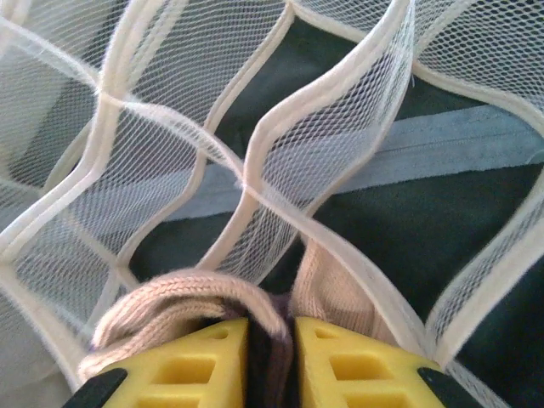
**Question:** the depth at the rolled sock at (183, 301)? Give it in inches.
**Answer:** 3.2in.

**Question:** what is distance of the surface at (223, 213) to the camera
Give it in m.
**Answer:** 0.177m.

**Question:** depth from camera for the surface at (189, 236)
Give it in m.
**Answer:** 0.182m.

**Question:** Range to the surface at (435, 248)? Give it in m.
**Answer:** 0.143m.

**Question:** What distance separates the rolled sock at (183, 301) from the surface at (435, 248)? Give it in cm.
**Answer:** 11.1cm.

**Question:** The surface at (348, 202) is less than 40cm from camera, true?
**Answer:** Yes.

